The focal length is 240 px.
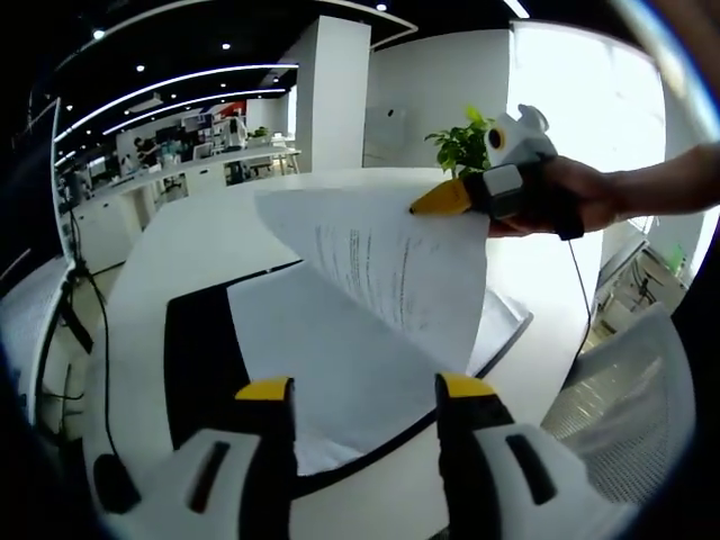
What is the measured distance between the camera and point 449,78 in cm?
207.3

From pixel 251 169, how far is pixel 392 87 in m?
2.78

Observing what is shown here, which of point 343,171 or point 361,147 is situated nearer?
point 343,171

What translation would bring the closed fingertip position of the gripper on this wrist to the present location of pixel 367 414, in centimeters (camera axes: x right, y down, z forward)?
(-0.1, 7.2, 7.0)

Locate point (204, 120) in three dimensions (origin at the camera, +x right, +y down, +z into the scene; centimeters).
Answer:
(-322.2, -299.6, 325.1)

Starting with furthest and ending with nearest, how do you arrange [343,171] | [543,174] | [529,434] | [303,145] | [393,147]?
[393,147] > [303,145] > [343,171] > [543,174] > [529,434]

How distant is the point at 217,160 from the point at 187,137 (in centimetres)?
272.9

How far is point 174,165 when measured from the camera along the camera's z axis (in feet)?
6.96

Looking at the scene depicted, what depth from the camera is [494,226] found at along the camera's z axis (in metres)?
0.20

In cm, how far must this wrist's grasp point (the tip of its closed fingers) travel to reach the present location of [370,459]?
10.5

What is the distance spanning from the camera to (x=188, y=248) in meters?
0.42

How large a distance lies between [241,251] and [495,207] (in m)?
0.43

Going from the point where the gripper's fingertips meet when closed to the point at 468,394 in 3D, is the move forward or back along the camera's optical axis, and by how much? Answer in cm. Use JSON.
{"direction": "back", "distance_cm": 2.8}

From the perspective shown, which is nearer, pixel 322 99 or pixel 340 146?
pixel 322 99

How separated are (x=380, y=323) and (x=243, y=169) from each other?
4.40 metres

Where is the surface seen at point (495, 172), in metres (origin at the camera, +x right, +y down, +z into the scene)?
(0.107, -0.079, 0.161)

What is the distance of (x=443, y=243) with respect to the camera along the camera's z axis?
0.18 metres

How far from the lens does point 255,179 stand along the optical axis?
12.472ft

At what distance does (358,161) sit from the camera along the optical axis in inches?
119.49

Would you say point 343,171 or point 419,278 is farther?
point 343,171

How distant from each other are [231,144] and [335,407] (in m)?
4.63

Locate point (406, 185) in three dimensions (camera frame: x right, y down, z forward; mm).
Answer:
(175, -350, 927)

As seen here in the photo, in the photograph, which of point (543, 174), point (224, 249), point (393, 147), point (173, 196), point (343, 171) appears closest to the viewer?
point (543, 174)

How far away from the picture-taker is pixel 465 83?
196.3 centimetres

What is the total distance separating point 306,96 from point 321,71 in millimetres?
379

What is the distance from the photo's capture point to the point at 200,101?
4.15 meters

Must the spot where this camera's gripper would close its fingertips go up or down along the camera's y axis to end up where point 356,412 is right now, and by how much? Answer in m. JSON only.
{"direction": "down", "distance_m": 0.071}
